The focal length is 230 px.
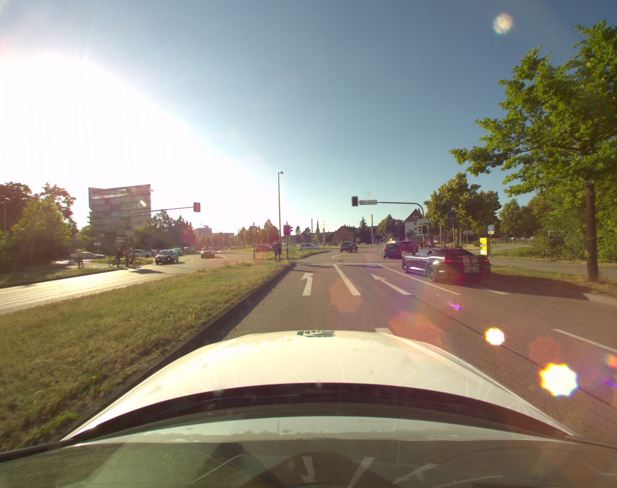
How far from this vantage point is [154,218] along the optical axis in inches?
2623

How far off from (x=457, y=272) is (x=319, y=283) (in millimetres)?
4747

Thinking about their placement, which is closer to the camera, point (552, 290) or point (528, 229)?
point (552, 290)

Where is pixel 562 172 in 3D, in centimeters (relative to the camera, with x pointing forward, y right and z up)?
(683, 739, 204)

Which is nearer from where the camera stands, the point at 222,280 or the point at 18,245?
the point at 222,280

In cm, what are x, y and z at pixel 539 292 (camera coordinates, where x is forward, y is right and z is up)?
(692, 680, -147)

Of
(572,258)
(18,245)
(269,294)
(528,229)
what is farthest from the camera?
(528,229)

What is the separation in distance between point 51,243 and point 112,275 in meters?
17.3

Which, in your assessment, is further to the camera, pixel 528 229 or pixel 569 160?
pixel 528 229

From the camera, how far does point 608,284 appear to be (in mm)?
6677

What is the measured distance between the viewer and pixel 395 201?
23.0 meters

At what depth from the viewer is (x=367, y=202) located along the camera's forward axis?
75.6ft

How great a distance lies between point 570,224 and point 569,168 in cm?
1044

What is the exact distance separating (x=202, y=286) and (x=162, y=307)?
265 cm

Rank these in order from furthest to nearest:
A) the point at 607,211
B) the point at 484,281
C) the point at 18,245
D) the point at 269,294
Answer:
the point at 18,245 > the point at 607,211 > the point at 484,281 > the point at 269,294

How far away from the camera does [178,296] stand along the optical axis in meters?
5.98

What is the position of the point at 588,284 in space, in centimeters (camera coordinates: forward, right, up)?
(695, 831, -125)

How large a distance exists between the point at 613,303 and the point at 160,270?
21294 mm

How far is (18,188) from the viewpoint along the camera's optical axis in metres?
45.0

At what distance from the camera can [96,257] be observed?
3899 cm

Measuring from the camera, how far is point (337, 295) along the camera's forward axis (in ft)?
22.1

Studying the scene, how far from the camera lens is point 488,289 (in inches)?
289

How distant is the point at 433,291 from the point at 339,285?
120 inches
